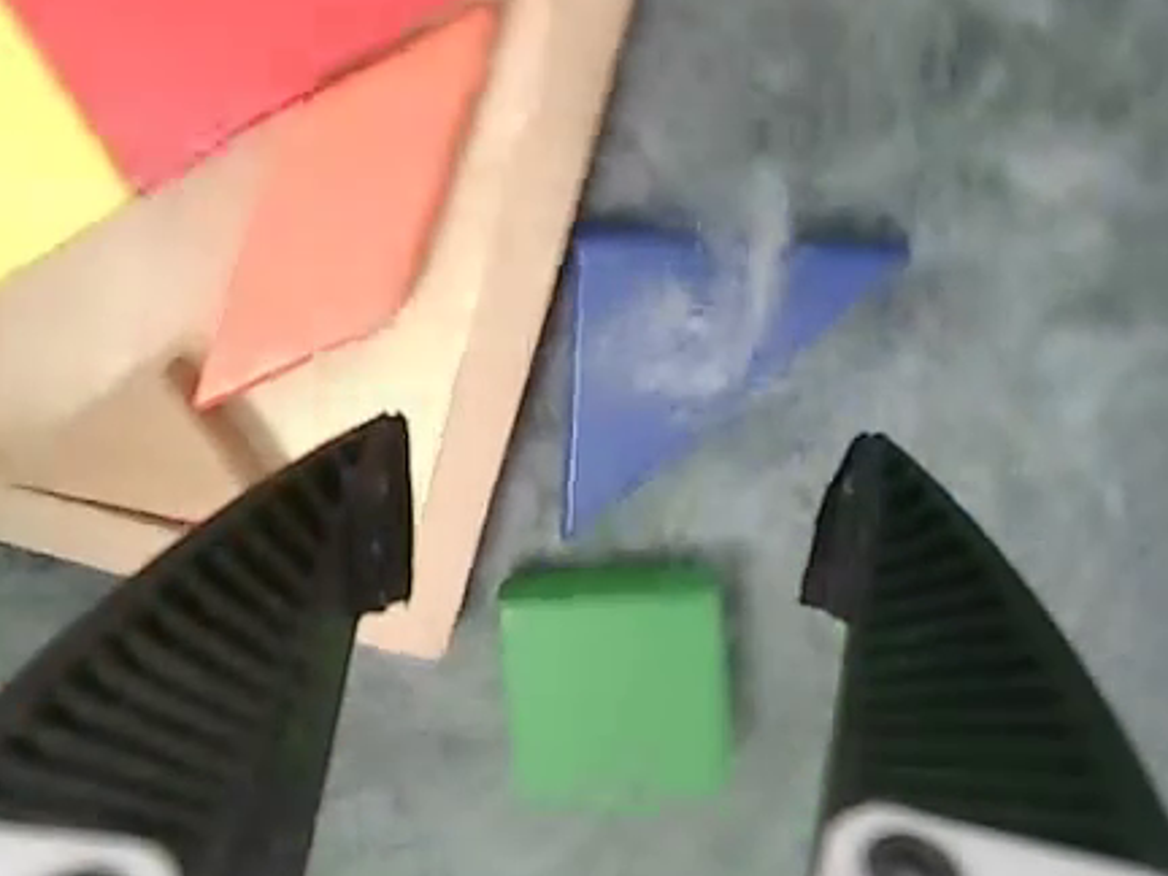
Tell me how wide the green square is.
~36 millimetres
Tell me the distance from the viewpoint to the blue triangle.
~187 millimetres
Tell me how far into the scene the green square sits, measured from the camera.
~200 millimetres
